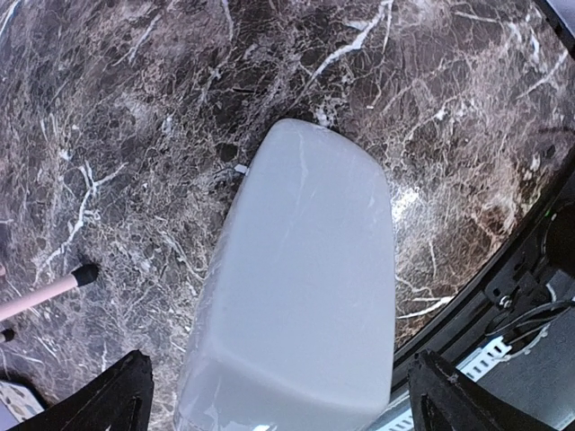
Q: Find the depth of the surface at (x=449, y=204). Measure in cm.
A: about 22.9 centimeters
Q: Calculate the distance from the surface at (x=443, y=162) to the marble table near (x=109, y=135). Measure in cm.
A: about 28.4 centimeters
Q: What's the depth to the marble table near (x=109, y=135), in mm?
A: about 238 millimeters
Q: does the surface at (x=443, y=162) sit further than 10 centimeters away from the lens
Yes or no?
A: yes
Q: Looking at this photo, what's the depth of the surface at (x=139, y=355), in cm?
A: about 9.0 centimeters
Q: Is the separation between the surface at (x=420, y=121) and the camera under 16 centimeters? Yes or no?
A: no
